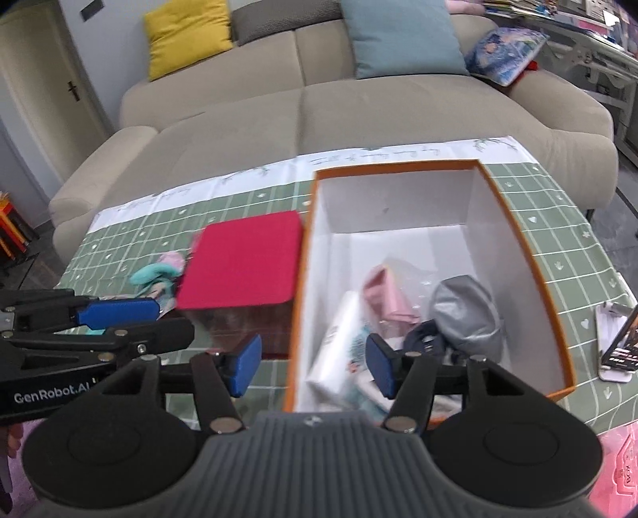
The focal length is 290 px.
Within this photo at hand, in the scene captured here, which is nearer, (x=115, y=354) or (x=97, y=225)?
(x=115, y=354)

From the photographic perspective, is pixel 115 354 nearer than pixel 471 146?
Yes

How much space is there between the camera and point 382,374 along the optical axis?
10.5cm

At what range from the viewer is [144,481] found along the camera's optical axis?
0.117ft

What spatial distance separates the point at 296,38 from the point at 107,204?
3.160 feet

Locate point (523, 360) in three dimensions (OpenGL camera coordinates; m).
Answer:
(0.198, -0.088, -0.224)

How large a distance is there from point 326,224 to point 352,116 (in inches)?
18.29

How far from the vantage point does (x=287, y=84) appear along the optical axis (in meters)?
1.06

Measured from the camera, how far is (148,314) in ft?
0.57

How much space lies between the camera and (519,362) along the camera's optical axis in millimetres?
233

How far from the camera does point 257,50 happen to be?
0.99 meters

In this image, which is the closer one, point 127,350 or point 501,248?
point 127,350

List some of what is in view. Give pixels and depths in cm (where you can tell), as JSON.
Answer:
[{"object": "orange-rimmed white box", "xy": [511, 224], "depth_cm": 24.7}, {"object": "red-lidded clear box", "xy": [243, 262]}, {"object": "stand", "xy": [606, 326]}, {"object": "beige sofa", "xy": [359, 107], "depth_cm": 73.3}, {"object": "pink cloth", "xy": [388, 297], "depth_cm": 27.2}]

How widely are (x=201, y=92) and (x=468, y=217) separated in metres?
1.22

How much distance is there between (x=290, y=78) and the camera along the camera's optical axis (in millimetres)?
1045

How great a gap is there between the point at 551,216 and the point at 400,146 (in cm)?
33.9

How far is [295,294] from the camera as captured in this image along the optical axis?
24.3 cm

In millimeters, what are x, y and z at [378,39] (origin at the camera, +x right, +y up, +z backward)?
(230, 832, -835)
